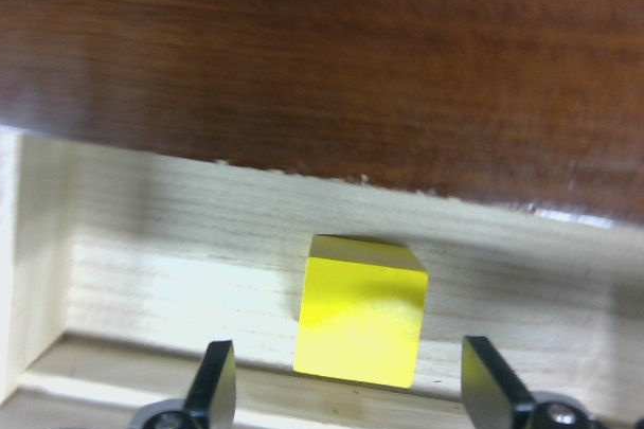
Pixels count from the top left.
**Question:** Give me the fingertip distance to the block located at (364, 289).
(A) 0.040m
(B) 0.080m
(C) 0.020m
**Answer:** (A)

